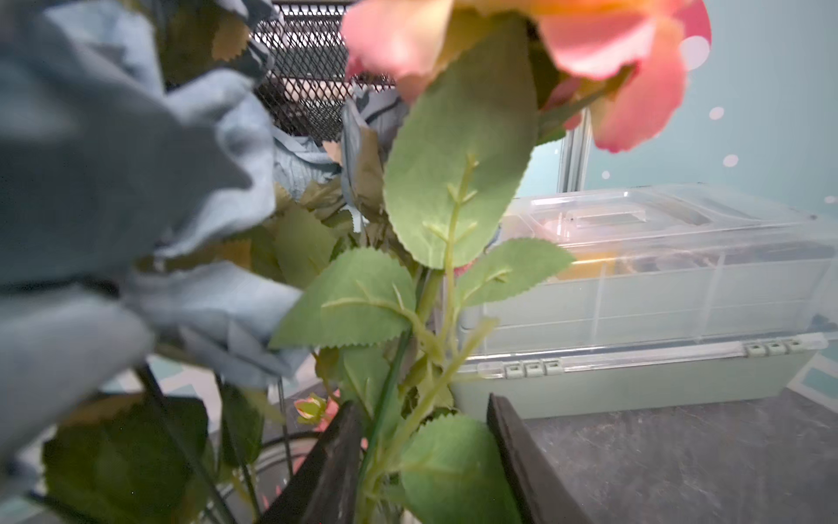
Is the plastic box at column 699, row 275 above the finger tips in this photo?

Yes.

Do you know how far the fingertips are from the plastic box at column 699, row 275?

Approx. 0.320 m.

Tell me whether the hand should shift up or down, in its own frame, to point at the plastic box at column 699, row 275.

Down.

